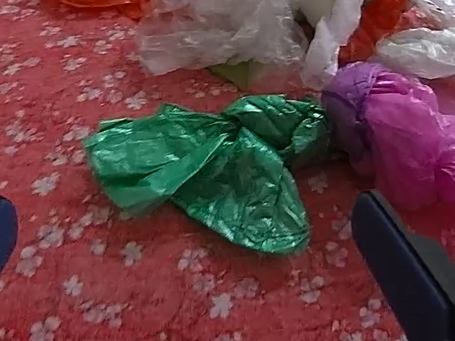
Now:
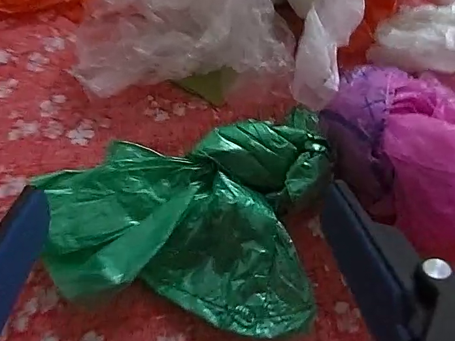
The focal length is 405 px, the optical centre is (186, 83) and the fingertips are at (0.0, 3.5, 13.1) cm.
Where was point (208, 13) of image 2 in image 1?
[242, 18]
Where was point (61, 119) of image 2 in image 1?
[121, 89]
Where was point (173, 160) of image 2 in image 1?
[209, 116]
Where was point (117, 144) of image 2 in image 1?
[166, 106]
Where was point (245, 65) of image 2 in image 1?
[268, 58]
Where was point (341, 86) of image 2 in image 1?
[338, 73]
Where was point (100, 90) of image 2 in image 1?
[154, 69]
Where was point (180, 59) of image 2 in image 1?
[219, 49]
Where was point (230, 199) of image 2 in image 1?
[249, 144]
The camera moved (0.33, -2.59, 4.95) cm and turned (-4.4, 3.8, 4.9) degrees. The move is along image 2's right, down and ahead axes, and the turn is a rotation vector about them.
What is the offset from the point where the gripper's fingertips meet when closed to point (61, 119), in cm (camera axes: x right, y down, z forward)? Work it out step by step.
In image 1: (121, 89)
Lens distortion: small
Corrected for the turn = (121, 89) rotated by (4.4, -3.8, -4.9) degrees = (92, 65)
Disparity in y = 65 - 119 = -54 px
Pixels from centre = 65 - 83 = -18 px
Depth = (focal length * move down - pixels from centre * move ahead) / disparity = (405 * (-2.59) - (-18) * 4.95) / (-54) = (-1048.95 - (-89.1)) / (-54) = -959.85 / (-54) = 17.8 cm
Right of the camera ~ -5.7 cm
Down from the camera ~ 1.7 cm
From the fingertips = (right, down, depth) - fingertips = (-5.7, 1.7, 17.8) - (0.0, 3.5, 13.1) = (-5.7, -1.8, 4.7) cm
Is that point where the fingertips would close? no
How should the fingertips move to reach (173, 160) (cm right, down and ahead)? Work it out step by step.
In image 1: (209, 116)
Lens distortion: small
Corrected for the turn = (209, 116) rotated by (4.4, -3.8, -4.9) degrees = (183, 84)
Disparity in y = 84 - 160 = -76 px
Pixels from centre = 84 - 83 = 1 px
Depth = (focal length * move down - pixels from centre * move ahead) / disparity = (405 * (-2.59) - 1 * 4.95) / (-76) = (-1048.95 - 4.95) / (-76) = -1053.9 / (-76) = 13.9 cm
Right of the camera = (x - centre x) * depth / focal length = (173 - 186) * 13.9 / 405 = -0.4 cm
Down from the camera = (y - centre y) * depth / focal length = (160 - 83) * 13.9 / 405 = 2.6 cm
From the fingertips = (right, down, depth) - fingertips = (-0.4, 2.6, 13.9) - (0.0, 3.5, 13.1) = (-0.4, -0.9, 0.8) cm
Is that point where the fingertips would close? maybe
